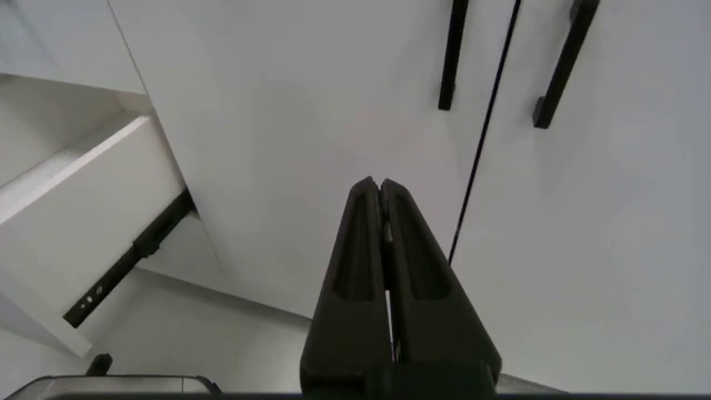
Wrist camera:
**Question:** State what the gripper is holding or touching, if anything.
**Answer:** The gripper's fingers are closed together and don't appear to be holding anything.

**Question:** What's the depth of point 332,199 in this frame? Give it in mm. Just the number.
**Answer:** 456

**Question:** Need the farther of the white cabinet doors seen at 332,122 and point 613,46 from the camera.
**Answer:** white cabinet doors seen at 332,122

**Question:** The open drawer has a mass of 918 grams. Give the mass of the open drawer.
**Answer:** The open drawer has a mass of 918 grams.

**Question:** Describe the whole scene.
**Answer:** A dark gripper points toward white cabinetry with black bar handles, seen at a tilted angle. On the left, a white drawer is pulled open, showing a dark slide rail along its side. The edge of an object with a dark rim is partly visible at the bottom left.

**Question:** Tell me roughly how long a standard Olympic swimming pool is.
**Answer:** A standard Olympic swimming pool is 50 meters long.

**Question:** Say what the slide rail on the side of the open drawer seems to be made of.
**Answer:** The slide rail seems to be made of dark metal.

